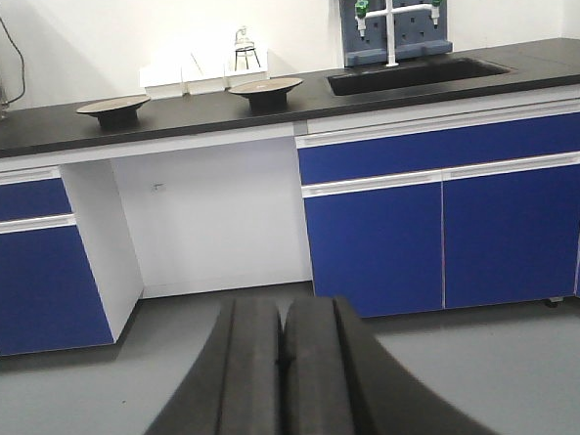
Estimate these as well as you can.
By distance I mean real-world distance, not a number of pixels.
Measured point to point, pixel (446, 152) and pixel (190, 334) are 3.5 feet apart.
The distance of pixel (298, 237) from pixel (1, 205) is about 3.2 feet.
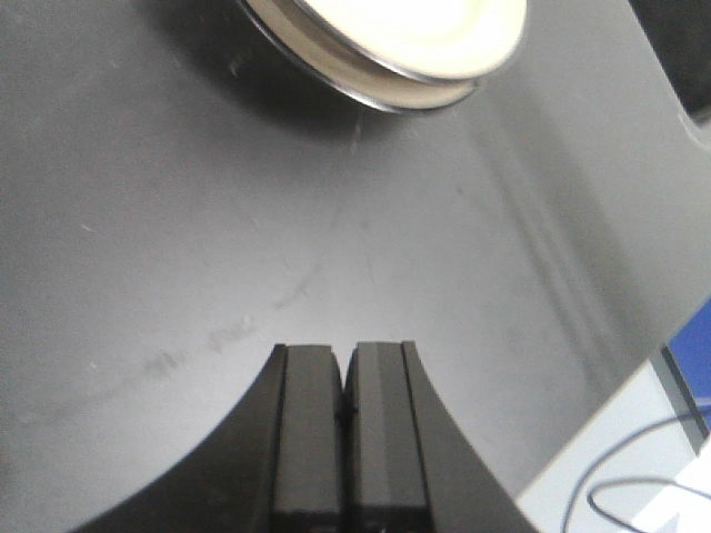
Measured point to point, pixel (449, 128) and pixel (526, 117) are 0.3 feet apart.
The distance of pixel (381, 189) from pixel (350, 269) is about 0.2 feet.
